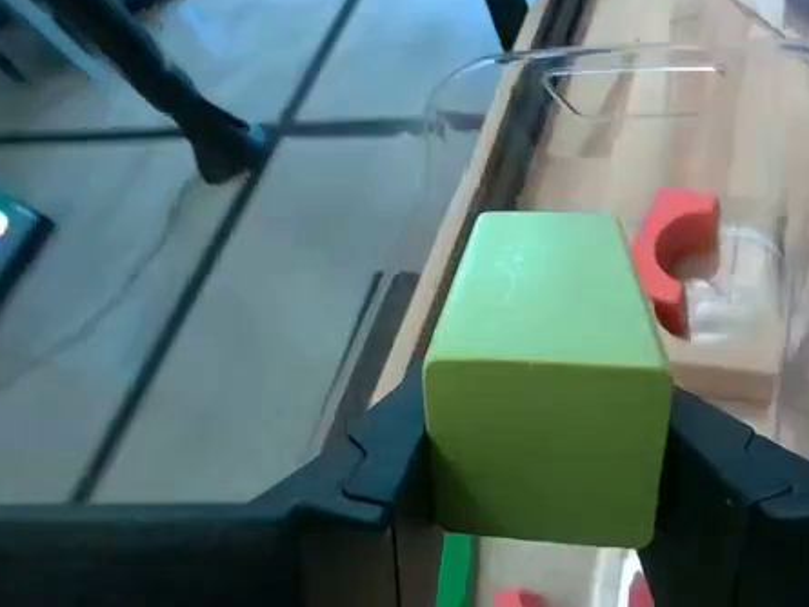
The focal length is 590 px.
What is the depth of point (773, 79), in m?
0.333
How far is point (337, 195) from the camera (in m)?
1.711
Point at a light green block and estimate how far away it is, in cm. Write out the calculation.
Pixel: (548, 380)
Edge pixels: (424, 368), (669, 384)
Apparent size = sqrt((669 - 424)**2 + (384 - 368)**2) = 246 px
True size ~ 2.9 cm
Depth = focal length * true size / apparent size = 590 * 2.9 / 246 = 7.0 cm
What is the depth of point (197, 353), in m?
1.584
